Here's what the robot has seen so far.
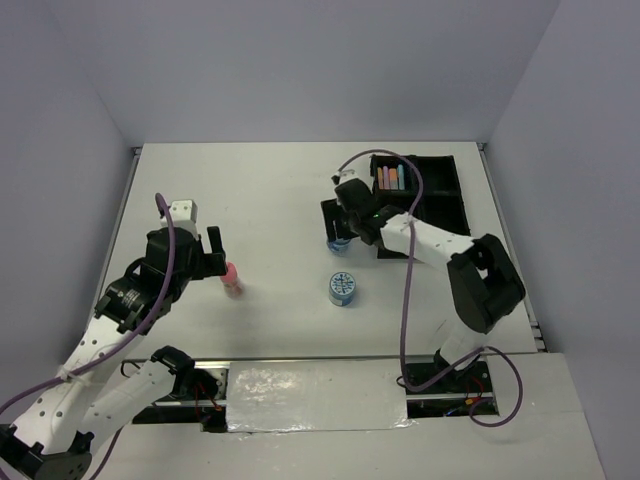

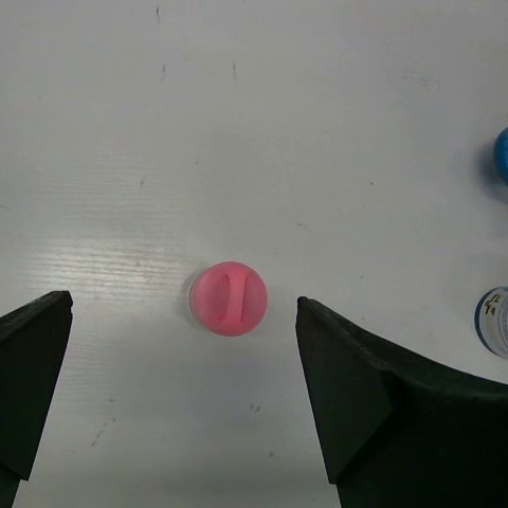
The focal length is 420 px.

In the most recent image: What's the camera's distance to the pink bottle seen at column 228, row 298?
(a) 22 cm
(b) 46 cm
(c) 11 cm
a
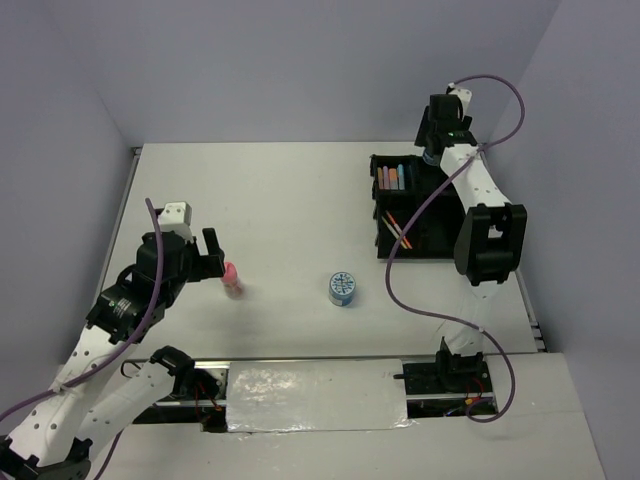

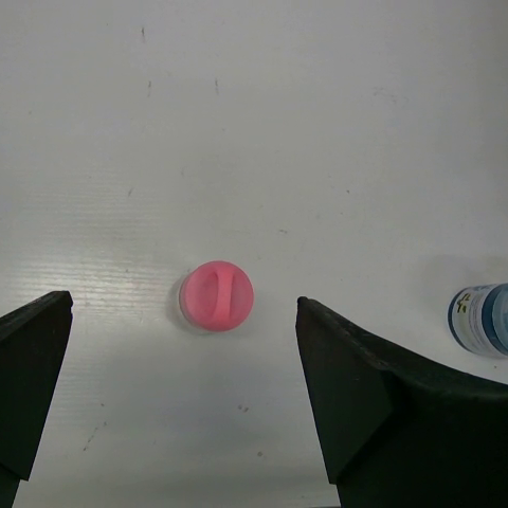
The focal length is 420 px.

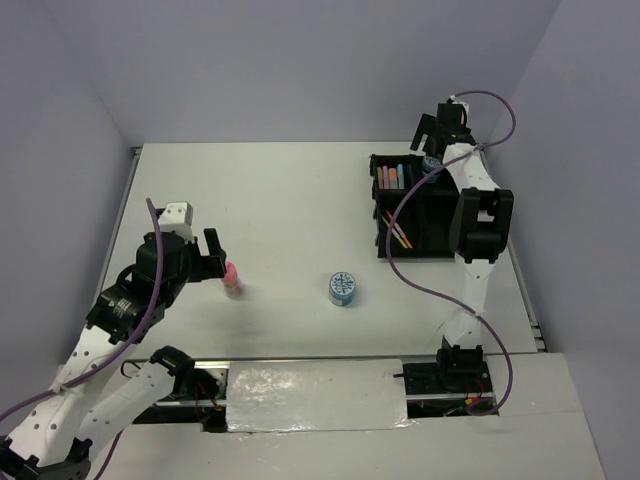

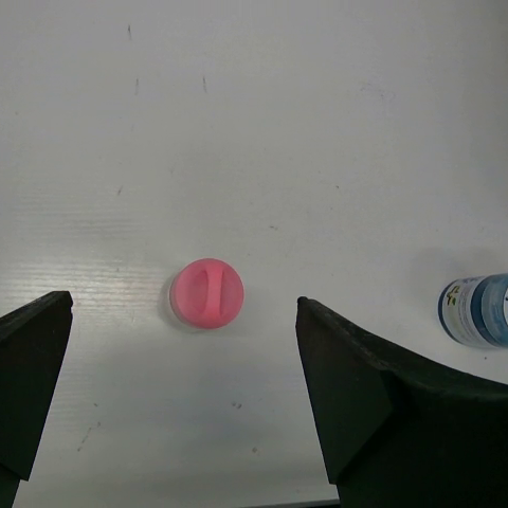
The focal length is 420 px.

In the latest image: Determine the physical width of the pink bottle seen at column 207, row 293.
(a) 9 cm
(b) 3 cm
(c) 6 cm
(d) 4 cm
d
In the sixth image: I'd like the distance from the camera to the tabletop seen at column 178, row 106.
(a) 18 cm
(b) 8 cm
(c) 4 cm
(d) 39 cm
d
